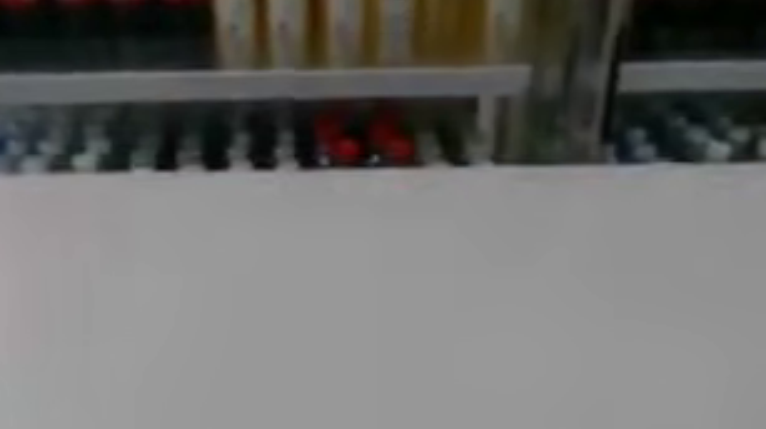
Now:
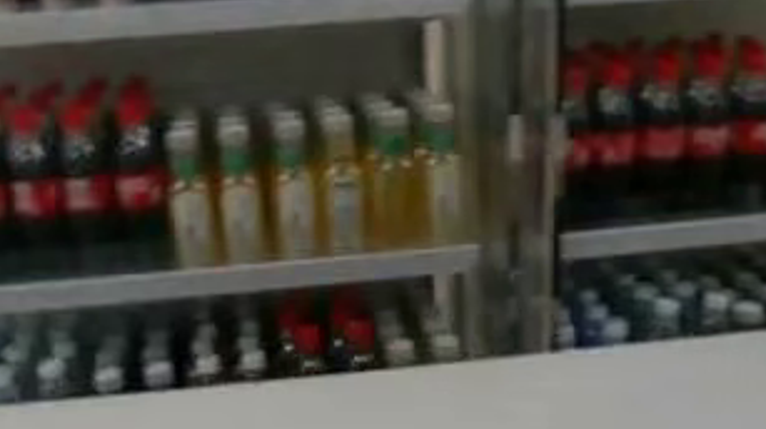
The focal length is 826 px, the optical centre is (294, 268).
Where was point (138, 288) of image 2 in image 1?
[176, 86]
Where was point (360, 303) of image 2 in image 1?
[401, 122]
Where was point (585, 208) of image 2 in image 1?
[649, 37]
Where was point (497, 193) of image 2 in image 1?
[558, 12]
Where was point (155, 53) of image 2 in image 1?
out of view
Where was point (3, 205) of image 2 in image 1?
out of view
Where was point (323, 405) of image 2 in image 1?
[361, 200]
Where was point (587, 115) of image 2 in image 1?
out of view
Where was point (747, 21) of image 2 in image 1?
out of view
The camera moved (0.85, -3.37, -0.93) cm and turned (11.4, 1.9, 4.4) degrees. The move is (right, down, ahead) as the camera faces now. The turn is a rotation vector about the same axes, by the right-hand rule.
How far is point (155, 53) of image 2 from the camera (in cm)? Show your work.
Same point in image 1: out of view, so can't triangulate
Depth by eye ≈ 137.2 cm
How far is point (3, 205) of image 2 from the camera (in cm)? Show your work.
Same point in image 1: out of view, so can't triangulate
Depth by eye ≈ 112.3 cm
